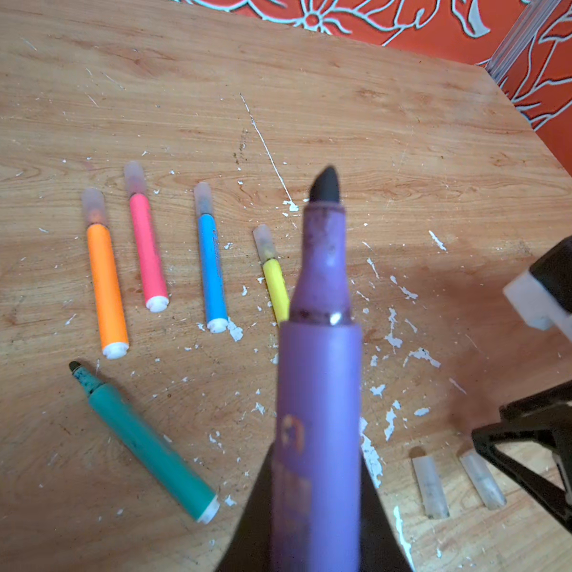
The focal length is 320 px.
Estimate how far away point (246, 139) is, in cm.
36.2
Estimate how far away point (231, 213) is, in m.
0.307
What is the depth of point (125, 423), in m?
0.191
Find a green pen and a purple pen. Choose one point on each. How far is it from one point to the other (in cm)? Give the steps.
Green pen: pixel (147, 446), depth ≈ 18.8 cm
Purple pen: pixel (316, 347), depth ≈ 5.1 cm
Gap in the image plane ≈ 12.6 cm
Depth gap = 18.8 - 5.1 = 13.7 cm
Total distance = sqrt(gap in the image plane^2 + depth gap^2) = sqrt(12.6^2 + 13.7^2) = 18.6 cm
